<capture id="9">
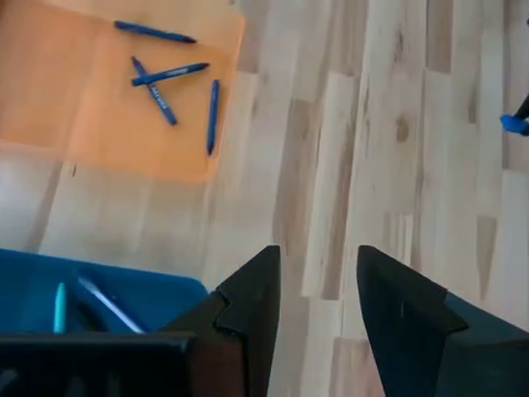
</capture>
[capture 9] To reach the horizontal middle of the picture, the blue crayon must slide right.
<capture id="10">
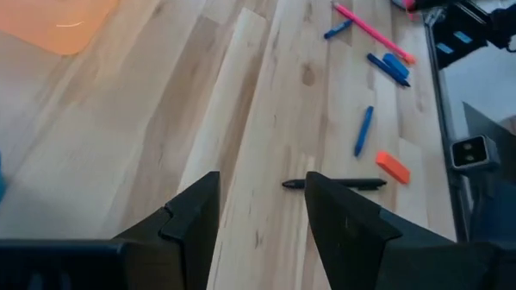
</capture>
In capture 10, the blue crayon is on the right.
